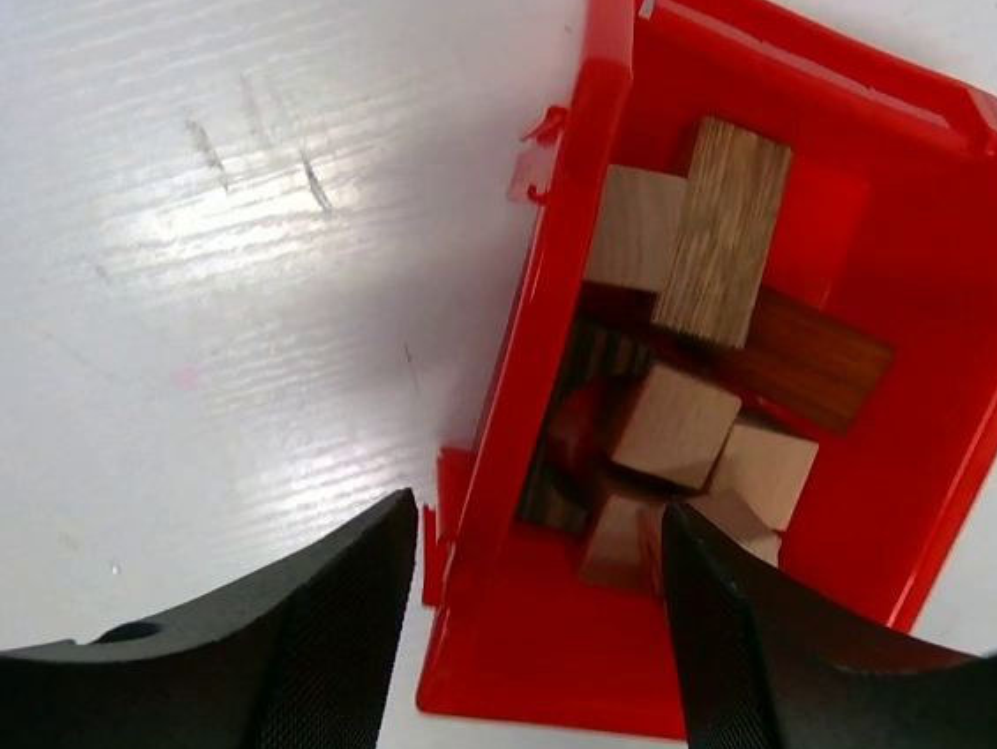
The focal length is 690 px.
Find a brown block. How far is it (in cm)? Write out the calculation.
Position in the image: (738, 170)
Edge pixels: (697, 336), (749, 132)
Span in pixels = √((749 − 697)² + (336 − 132)²) = 211 px
True span ≈ 5.7 cm
Distance from the camera = focal length × true span / span in pixels = 690 × 5.7 / 211 = 18.6 cm
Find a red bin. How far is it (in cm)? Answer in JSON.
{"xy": [927, 232], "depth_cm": 18.8}
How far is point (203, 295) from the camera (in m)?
0.19
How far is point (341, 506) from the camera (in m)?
0.22
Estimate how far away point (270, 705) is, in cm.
7.8
